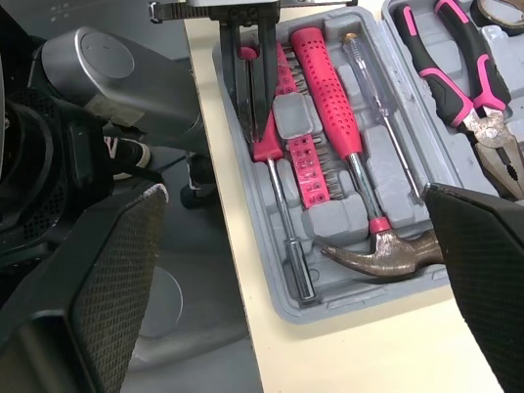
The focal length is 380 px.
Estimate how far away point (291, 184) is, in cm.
24.4
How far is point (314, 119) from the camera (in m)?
0.257
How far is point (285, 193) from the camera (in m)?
0.243
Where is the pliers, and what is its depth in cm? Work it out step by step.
Pixel: (478, 118)
Opposite edges: (437, 114), (503, 82)
Size in the image = √((503 - 437)² + (114 - 82)²) = 73 px
Physical size ≈ 5.0 cm
Distance from the camera = focal length × physical size / size in the image = 380 × 5.0 / 73 = 26.0 cm
